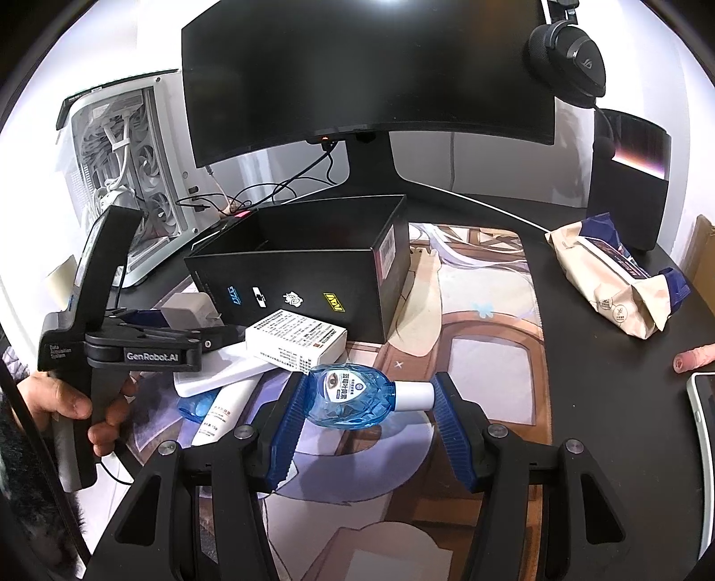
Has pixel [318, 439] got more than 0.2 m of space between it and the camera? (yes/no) No.
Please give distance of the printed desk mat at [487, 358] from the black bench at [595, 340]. 0.10 m.
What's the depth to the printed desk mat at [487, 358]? 0.17 m.
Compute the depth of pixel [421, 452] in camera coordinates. 0.13 m.
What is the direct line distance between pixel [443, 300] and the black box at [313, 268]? 0.11 m.
